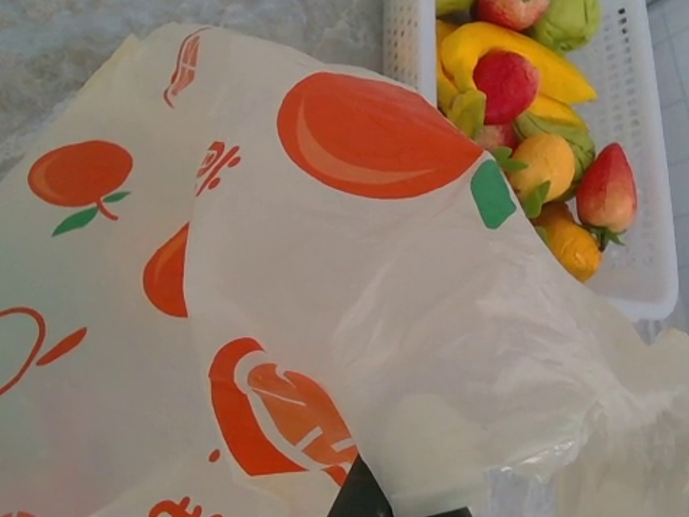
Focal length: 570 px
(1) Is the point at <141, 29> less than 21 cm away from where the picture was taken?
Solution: no
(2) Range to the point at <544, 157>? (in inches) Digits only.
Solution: 16.5
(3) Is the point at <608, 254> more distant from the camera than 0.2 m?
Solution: yes
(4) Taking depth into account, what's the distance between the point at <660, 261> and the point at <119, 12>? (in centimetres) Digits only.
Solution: 43.5
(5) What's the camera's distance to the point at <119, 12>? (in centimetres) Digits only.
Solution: 36.1
